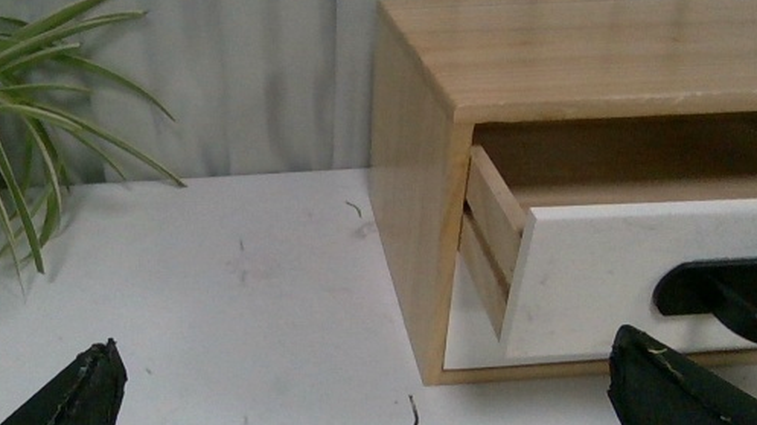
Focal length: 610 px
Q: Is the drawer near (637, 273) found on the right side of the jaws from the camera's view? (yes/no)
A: Yes
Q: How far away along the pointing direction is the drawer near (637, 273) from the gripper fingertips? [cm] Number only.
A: 13.3
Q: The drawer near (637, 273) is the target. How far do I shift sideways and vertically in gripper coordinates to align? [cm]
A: 14.0 to the right, then 8.7 down
